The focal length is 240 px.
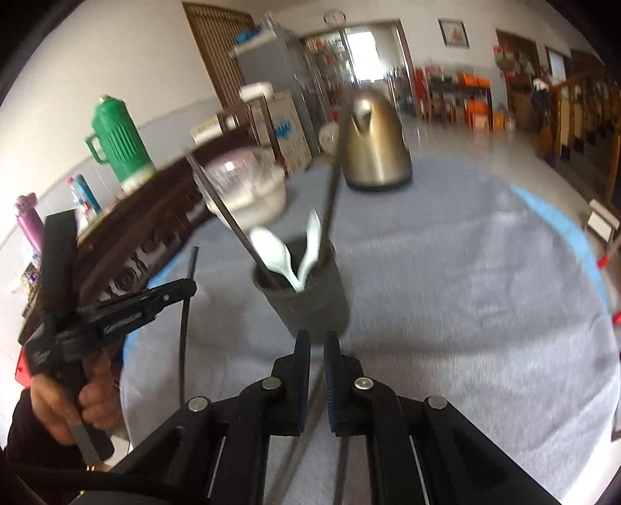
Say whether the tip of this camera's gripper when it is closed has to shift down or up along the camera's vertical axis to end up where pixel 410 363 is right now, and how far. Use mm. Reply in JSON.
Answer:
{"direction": "down", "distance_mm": 53}

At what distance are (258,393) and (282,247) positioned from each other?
7.16 inches

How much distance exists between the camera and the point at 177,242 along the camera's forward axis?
560 mm

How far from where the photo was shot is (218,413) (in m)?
0.067

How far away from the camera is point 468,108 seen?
2.507 metres

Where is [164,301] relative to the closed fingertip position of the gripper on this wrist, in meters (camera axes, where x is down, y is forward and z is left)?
(-0.015, 0.035, 0.122)

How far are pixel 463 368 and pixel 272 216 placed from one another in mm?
437

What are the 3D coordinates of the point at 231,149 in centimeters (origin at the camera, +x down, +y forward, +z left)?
(-43.8, 72.6, 29.4)

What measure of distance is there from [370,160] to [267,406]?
46.3 centimetres

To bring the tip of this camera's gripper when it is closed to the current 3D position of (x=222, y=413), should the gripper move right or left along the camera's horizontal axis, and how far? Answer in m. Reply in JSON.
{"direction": "left", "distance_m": 0.032}

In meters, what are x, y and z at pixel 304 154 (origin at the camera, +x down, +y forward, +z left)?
(-1.292, 2.358, 0.106)

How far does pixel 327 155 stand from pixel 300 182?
7.501 ft

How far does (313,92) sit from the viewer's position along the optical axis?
99.14 inches

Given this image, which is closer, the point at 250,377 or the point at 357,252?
the point at 250,377

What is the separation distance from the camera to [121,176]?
505 mm

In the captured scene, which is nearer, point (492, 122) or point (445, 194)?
point (445, 194)

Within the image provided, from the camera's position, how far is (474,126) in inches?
102.44

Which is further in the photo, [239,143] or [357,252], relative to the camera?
[239,143]

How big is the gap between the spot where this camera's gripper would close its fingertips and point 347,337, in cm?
13.9

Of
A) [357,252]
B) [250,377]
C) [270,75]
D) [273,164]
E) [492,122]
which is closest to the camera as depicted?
[250,377]

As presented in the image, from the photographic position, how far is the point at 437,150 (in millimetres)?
2127

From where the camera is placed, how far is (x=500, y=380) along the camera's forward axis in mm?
165

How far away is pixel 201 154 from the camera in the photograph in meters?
0.601

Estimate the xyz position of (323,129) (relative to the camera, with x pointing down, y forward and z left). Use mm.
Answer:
(-1550, 2240, -95)

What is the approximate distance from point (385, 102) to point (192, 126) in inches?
78.61

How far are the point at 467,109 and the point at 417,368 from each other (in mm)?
4287

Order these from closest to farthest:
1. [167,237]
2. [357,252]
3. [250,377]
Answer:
1. [250,377]
2. [357,252]
3. [167,237]
